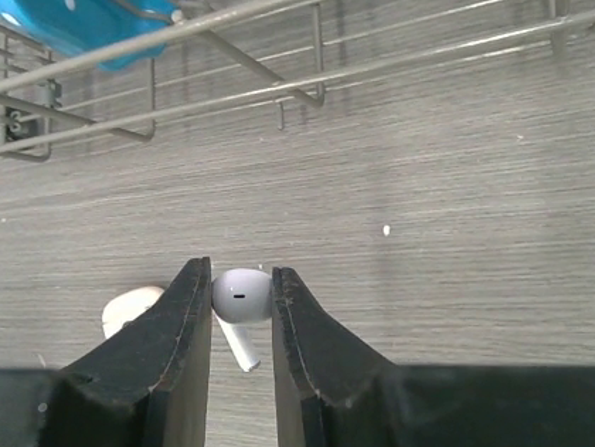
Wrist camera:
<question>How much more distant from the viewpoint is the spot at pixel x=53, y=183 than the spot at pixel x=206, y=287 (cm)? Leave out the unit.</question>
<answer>27.4</answer>
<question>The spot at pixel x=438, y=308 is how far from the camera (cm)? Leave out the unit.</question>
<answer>29.5</answer>
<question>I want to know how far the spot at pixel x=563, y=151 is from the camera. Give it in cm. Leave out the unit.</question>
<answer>27.6</answer>
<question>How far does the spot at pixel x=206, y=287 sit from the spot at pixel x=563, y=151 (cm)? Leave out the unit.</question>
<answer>21.2</answer>
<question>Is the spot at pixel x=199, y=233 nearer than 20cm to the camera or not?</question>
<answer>nope</answer>
